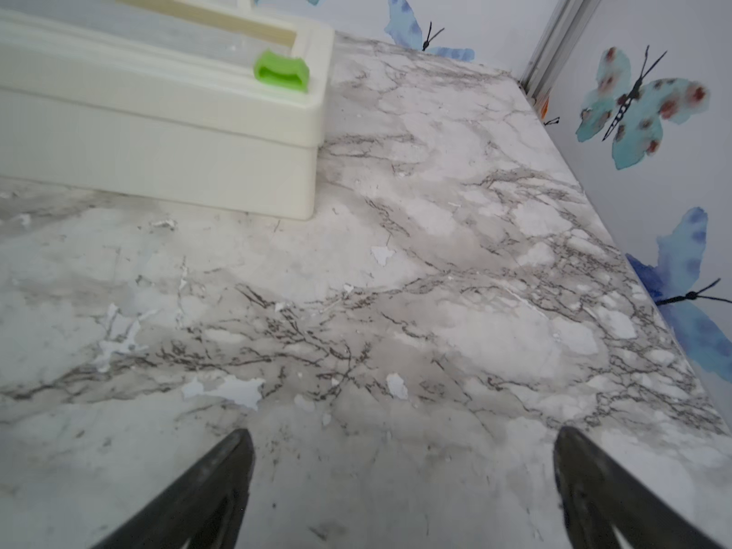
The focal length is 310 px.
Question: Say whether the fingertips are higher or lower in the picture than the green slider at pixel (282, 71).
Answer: Lower

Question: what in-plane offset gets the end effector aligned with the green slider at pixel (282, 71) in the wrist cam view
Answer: Left: 51 millimeters, up: 101 millimeters

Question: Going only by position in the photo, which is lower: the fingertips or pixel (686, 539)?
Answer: Pixel (686, 539)

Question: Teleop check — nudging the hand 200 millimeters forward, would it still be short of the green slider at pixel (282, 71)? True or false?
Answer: False

